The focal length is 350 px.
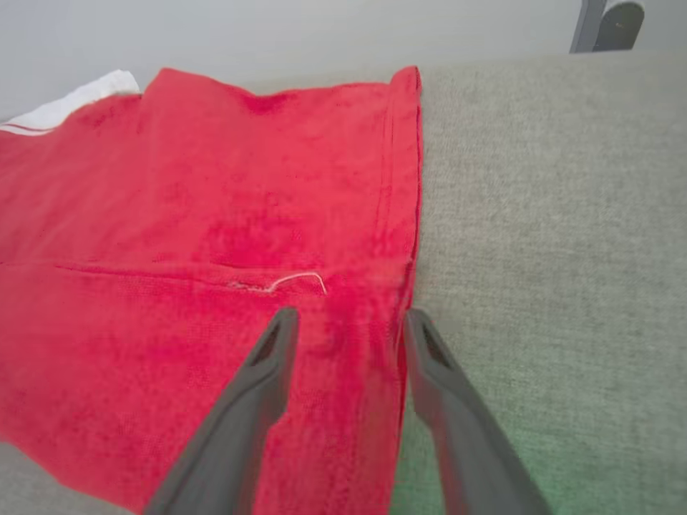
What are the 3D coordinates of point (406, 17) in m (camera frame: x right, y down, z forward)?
(0.073, -0.277, 0.400)

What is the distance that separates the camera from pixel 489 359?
0.405ft

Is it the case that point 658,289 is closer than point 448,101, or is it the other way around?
point 658,289

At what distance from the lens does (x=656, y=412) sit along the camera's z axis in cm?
10.4

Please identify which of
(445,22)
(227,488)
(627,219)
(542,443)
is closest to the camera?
(227,488)

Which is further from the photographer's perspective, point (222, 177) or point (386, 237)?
point (222, 177)

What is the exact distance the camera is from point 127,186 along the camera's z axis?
211 mm

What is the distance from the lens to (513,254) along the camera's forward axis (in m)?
0.14

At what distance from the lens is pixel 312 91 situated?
0.23 meters

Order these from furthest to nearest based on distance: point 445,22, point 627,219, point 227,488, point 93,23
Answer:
1. point 93,23
2. point 445,22
3. point 627,219
4. point 227,488

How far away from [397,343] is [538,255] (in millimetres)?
68

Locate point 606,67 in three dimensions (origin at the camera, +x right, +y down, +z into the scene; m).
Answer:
(0.149, -0.108, 0.193)

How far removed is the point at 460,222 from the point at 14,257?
0.823 feet

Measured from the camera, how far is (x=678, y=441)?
0.10 meters

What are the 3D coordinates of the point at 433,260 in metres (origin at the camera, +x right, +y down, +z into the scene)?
(0.037, 0.002, 0.147)

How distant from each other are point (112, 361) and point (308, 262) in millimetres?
93

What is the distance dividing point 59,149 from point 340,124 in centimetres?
22.7

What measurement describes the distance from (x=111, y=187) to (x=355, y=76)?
17.3 cm

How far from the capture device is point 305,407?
0.393ft

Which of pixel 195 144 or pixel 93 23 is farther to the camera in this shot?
pixel 93 23

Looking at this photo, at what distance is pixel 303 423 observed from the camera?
11.7 centimetres

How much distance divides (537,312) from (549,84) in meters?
0.14

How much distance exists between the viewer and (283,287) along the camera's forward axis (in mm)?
147
